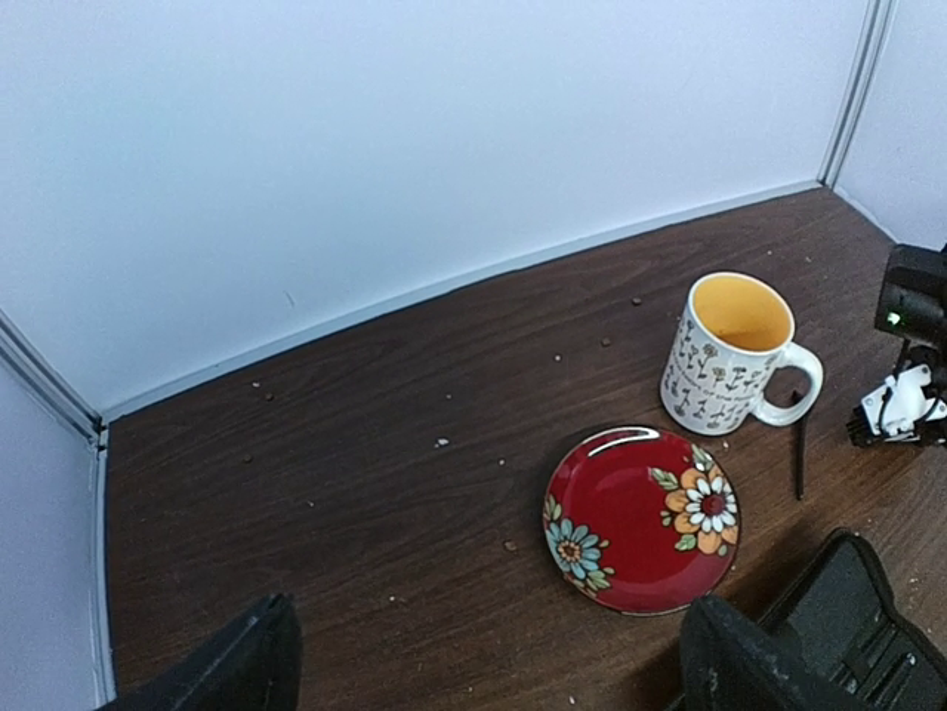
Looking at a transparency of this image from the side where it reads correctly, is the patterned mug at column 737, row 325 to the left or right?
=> Right
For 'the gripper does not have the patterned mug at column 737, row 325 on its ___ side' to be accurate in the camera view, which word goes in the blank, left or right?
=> Left
